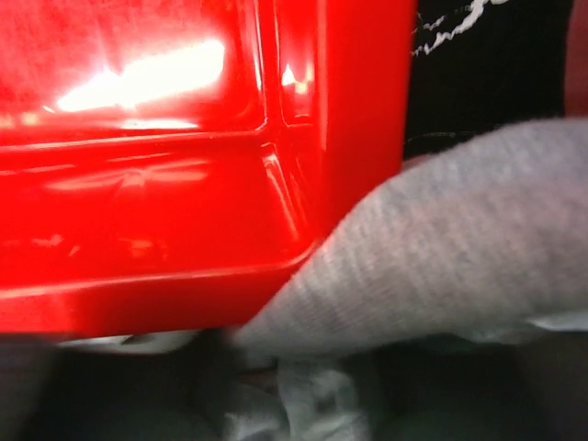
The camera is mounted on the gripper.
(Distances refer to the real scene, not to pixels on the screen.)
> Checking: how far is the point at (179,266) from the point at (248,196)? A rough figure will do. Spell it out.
three centimetres
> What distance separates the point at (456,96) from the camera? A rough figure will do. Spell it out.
thirteen centimetres
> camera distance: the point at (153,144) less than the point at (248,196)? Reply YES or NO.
NO
